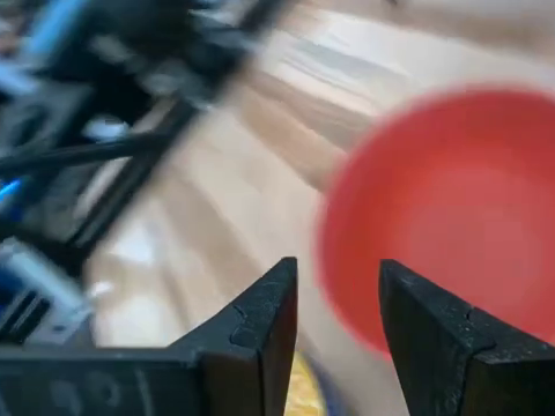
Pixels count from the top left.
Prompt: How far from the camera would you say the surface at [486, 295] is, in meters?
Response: 0.204 meters

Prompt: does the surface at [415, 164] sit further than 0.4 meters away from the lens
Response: no

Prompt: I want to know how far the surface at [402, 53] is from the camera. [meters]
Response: 0.351 meters

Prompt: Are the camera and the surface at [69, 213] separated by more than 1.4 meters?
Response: no

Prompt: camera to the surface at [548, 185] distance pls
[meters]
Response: 0.189 meters

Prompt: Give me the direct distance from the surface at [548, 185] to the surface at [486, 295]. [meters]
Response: 0.069 meters

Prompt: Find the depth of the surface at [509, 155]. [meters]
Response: 0.205 meters

